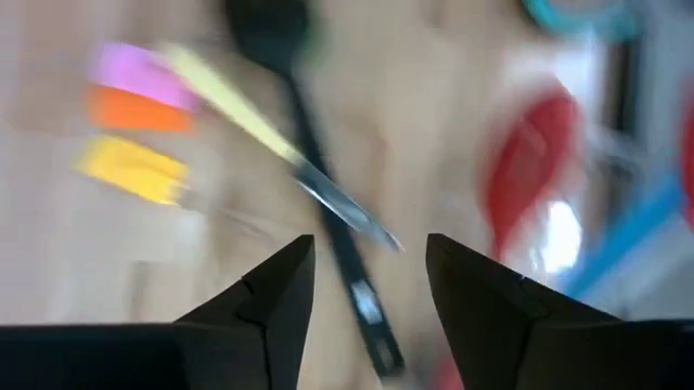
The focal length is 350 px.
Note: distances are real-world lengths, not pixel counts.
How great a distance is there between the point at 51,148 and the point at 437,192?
28.2 centimetres

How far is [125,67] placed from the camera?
23.4cm

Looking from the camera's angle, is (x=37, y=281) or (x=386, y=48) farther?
(x=386, y=48)

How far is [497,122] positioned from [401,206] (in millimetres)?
119

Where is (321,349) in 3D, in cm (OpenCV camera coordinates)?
(-2.0, 12.1, 27.6)

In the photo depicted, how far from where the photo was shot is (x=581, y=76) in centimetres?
34.0

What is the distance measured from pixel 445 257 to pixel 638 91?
386 mm

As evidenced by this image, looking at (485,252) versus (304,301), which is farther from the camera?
(485,252)

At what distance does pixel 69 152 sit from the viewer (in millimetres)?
231

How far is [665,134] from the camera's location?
0.36 meters

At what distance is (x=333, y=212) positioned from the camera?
10.81 inches

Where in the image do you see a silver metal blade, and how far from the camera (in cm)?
(338, 200), 27.5 cm

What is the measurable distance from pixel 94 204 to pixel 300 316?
218 millimetres

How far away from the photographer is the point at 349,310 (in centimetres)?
28.2

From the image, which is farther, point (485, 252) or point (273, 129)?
point (485, 252)

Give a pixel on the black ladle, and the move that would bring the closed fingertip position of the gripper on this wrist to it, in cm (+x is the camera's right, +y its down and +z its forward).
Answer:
(296, 106), offset (-4.9, -8.6, 15.7)

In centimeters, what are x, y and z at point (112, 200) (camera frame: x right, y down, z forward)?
(-16.0, 0.4, 23.7)

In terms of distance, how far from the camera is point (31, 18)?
0.22 metres

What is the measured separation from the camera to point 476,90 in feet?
1.02

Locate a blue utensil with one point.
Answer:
(622, 244)
